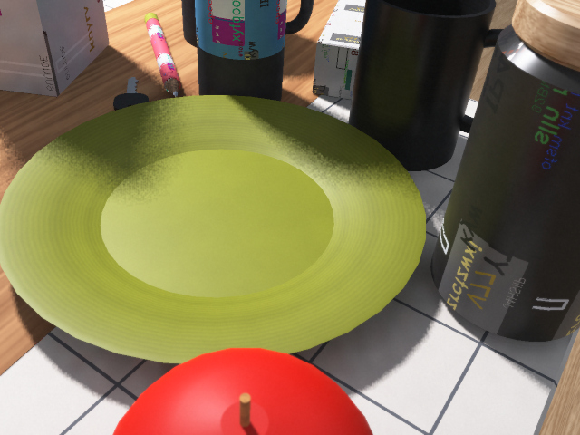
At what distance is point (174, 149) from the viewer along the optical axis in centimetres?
34.8

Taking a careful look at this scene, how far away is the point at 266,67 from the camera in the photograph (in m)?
0.38

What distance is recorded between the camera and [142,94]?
0.40 metres

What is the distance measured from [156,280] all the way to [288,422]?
0.467 ft

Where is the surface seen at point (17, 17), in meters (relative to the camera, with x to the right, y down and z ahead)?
(-0.173, -0.127, 0.365)

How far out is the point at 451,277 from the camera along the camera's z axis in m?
0.26

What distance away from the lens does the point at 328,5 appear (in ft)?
1.88

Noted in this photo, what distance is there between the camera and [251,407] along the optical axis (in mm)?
141

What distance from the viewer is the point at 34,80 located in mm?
392

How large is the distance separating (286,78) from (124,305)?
0.26 metres

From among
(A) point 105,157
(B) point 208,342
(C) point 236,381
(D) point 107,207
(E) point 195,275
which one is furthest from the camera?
(A) point 105,157

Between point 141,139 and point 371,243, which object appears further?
point 141,139

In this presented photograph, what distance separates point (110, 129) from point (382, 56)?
0.17 meters

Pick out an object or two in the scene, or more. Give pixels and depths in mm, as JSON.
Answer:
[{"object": "mug", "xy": [419, 75], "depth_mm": 315}, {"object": "marker", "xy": [162, 54], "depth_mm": 435}]

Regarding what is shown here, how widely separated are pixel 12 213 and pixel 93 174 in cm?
5.2

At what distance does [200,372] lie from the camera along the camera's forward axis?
0.502 ft

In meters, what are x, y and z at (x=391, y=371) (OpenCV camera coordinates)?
(0.043, 0.064, 0.240)

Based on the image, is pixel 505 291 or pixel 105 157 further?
pixel 105 157
